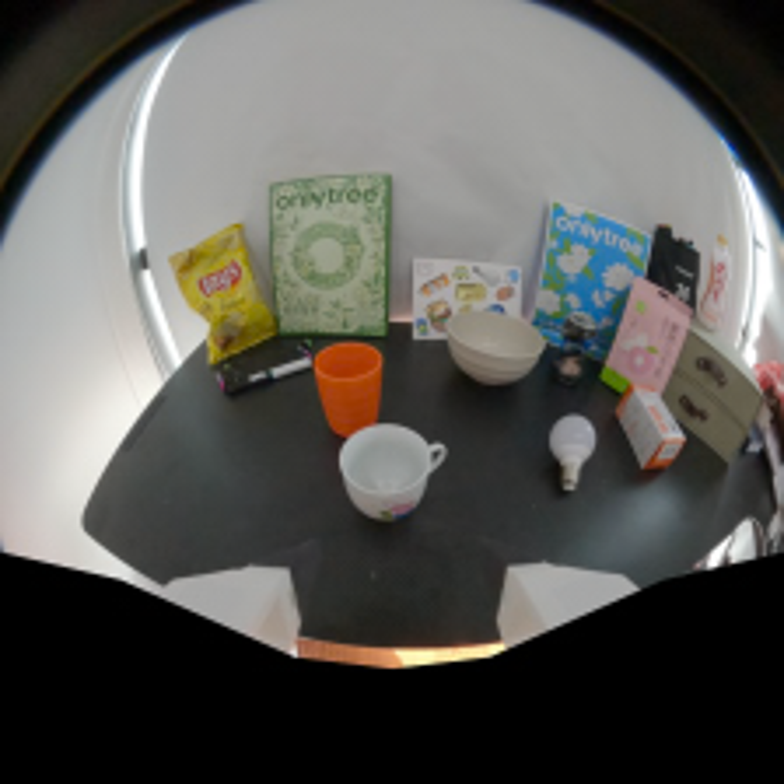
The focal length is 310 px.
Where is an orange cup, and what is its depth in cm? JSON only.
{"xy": [362, 397], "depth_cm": 31.7}
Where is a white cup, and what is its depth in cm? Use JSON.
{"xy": [386, 470], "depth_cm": 30.0}
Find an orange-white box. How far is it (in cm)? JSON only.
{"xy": [642, 418], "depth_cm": 31.8}
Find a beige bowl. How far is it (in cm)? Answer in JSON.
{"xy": [481, 358], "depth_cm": 37.7}
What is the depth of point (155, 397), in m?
0.40
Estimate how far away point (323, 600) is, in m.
0.20
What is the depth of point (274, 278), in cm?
49.5
